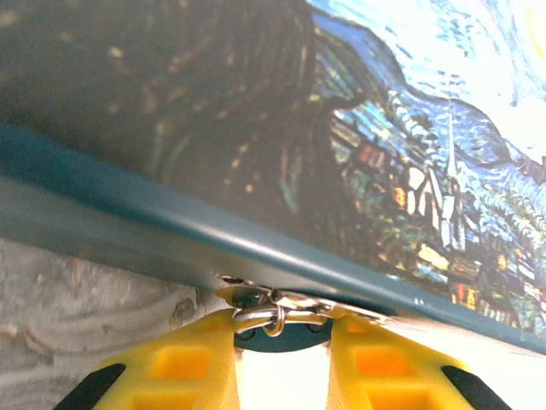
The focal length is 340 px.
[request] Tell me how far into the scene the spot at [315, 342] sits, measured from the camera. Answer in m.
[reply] 0.072 meters
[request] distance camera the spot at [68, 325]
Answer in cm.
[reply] 8.9 centimeters
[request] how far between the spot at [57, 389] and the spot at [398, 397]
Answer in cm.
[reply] 8.4 centimeters
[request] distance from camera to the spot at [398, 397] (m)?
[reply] 0.056 meters
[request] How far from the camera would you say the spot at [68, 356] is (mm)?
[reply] 88 millimeters
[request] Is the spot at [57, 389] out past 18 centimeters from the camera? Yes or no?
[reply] no
